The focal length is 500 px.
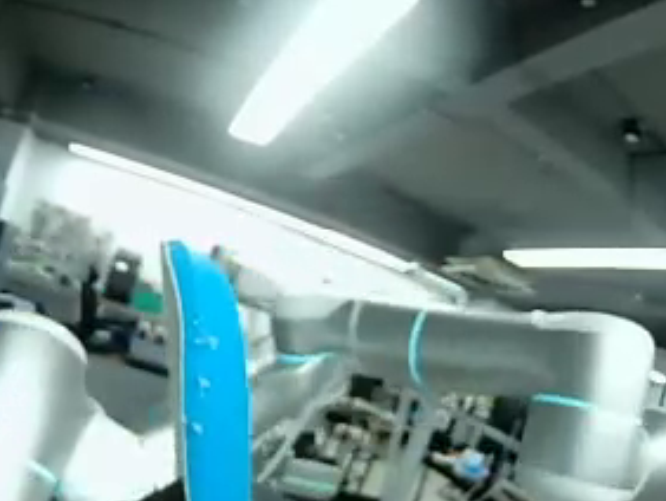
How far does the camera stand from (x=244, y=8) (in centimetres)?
275.8

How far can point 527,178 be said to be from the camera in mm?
3620

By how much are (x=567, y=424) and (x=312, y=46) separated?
2.034 metres

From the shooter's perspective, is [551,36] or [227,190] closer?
[551,36]

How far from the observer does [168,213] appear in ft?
14.745

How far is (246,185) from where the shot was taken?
15.260 feet

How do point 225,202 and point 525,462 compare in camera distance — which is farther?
point 225,202

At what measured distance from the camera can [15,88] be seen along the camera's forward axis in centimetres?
397.0

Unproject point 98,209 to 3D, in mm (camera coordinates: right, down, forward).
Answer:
(-2160, -423, 4286)

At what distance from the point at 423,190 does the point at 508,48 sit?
7.567 feet

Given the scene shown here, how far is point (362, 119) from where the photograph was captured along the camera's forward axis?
138.23 inches

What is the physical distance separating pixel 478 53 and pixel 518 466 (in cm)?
252.8

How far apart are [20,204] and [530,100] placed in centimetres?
435.7

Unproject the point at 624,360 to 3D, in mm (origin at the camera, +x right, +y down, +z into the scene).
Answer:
(292, 94, 422)

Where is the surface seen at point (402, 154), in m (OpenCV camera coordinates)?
(0.579, -0.767, 3.973)

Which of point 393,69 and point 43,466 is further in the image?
point 393,69

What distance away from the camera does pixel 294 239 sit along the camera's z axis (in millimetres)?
4857

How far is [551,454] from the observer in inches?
16.09

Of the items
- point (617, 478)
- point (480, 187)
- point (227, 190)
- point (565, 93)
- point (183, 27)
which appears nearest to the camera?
point (617, 478)

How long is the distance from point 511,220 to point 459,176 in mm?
850

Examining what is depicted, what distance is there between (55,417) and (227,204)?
14.721 feet

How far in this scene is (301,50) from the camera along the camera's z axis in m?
2.189

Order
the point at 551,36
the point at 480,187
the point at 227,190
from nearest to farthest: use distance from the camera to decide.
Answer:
1. the point at 551,36
2. the point at 480,187
3. the point at 227,190
